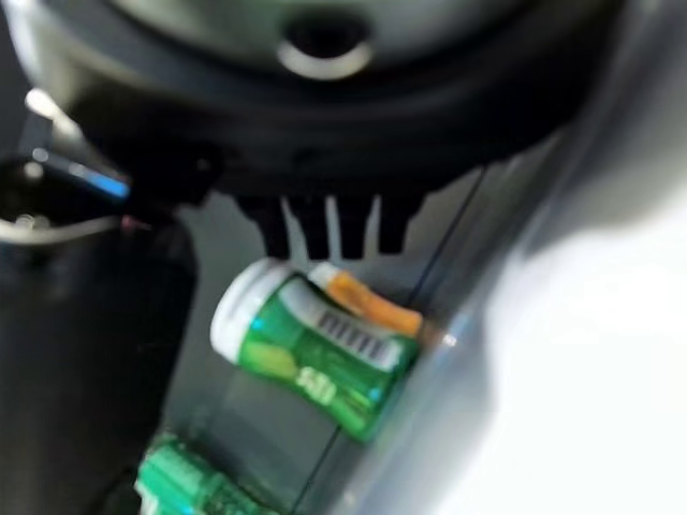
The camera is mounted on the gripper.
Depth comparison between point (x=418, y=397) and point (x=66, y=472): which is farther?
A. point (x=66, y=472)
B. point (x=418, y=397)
B. point (x=418, y=397)

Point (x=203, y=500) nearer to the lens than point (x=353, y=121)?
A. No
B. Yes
A. No

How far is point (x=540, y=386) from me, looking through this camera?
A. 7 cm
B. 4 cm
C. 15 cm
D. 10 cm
B. 4 cm

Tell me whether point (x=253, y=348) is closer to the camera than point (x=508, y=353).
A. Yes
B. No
B. No

